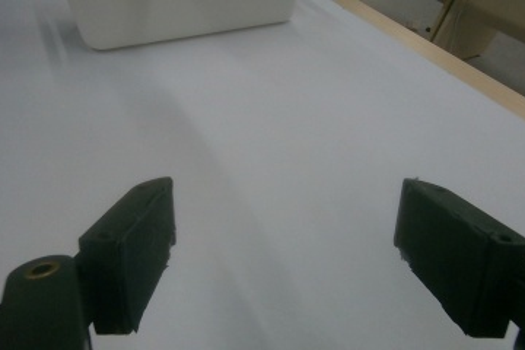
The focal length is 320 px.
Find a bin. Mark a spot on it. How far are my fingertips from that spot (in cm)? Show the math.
Where the fingertips would meet: at (281, 193), depth ≈ 11.2 cm
Bin: at (181, 18), depth ≈ 35.0 cm
Ahead = object depth - fingertip depth = 35.0 - 11.2 = 23.8 cm
Right of the fingertips ≈ -9.2 cm
Down from the fingertips ≈ -18.0 cm
Straight-line distance = sqrt(ahead^2 + right^2 + down^2) = sqrt(23.8^2 + (-9.2)^2 + (-18.0)^2) = 31.2 cm
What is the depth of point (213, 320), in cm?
17.4
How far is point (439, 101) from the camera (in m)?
0.34
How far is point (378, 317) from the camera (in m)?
0.18
